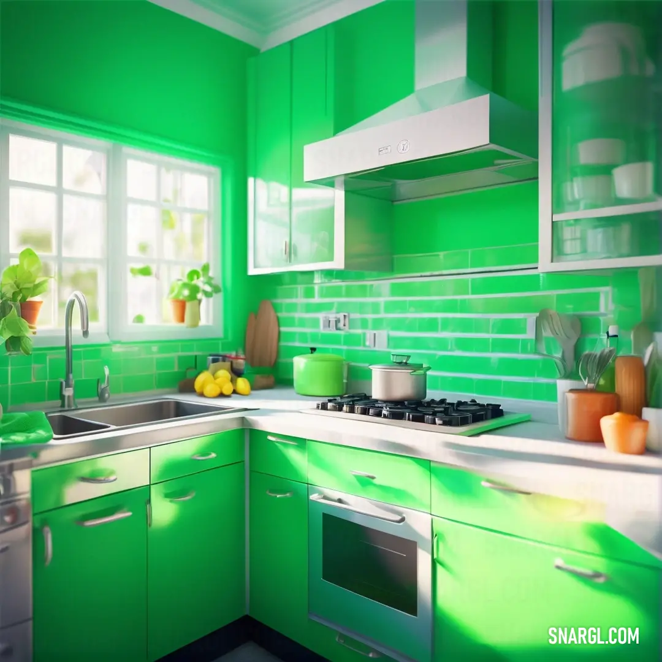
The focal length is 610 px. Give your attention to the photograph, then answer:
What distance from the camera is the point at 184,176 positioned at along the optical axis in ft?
10.5

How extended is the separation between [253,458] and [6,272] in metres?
1.14

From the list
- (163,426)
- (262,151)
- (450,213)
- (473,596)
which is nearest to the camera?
(473,596)

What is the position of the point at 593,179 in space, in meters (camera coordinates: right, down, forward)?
(0.81, -0.47, 1.88)

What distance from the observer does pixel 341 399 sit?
2.45m

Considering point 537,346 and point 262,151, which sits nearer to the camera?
point 537,346

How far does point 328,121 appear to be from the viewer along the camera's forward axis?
278 centimetres

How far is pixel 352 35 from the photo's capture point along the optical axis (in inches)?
114

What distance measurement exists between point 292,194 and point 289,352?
0.86 metres

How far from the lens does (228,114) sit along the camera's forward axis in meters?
3.22

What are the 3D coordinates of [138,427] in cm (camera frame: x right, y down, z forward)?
(-66, 33, 208)

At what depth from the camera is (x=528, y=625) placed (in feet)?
5.31

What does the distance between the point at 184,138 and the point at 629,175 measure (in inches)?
82.0

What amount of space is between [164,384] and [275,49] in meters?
1.77

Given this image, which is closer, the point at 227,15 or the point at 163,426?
the point at 163,426

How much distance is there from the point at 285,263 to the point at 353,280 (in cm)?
35

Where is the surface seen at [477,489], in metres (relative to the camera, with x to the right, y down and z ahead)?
(0.41, 0.44, 1.71)

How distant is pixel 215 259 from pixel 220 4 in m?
1.29

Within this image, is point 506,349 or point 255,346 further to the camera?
point 255,346

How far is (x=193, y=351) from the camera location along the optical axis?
311cm

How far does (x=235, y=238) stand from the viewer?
3.29 m

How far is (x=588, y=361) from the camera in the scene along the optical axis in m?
1.90

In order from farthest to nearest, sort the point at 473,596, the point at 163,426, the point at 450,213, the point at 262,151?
the point at 262,151, the point at 450,213, the point at 163,426, the point at 473,596
